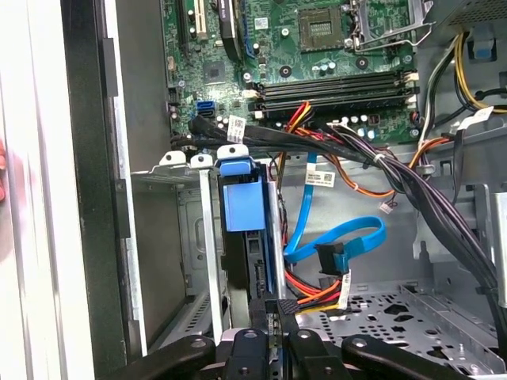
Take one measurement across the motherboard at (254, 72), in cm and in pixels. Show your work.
True span: about 23.9 cm
Edges: (167, 72), (414, 72)
Span in the image = 414 - 167 = 247 px
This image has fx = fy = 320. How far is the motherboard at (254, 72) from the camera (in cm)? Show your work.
Depth = focal length * true span / span in the image = 320 * 23.9 / 247 = 31.0 cm
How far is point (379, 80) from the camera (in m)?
0.30
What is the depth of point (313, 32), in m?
0.31
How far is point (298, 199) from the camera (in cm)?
32.7
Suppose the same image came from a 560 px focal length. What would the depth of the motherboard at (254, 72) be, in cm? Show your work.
Depth = focal length * true span / span in the image = 560 * 23.9 / 247 = 54.2 cm
